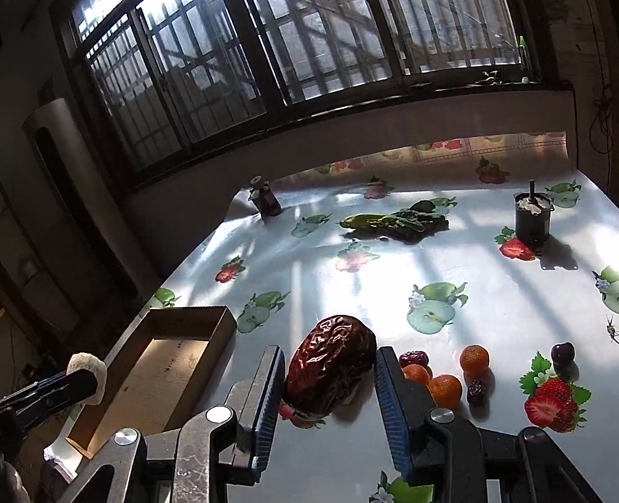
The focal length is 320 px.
- the wrinkled dark red date seen at column 331, row 362 or the dark cherry seen at column 563, row 353 in front: wrinkled dark red date
- camera proximity the spot at pixel column 303, row 452 vs the spot at pixel column 203, row 378: spot at pixel column 303, row 452
- nearer item, the spot at pixel column 496, row 322 vs the spot at pixel column 513, row 247: spot at pixel column 496, row 322
- line length the spot at pixel column 494, row 286 to the dark cherry seen at column 563, row 353 (centimeters): 15
- closer to viewer the spot at pixel column 494, row 286 vs the spot at pixel column 401, row 438: spot at pixel column 401, row 438
- the spot at pixel column 103, row 433 distance from lens (centimeters): 36
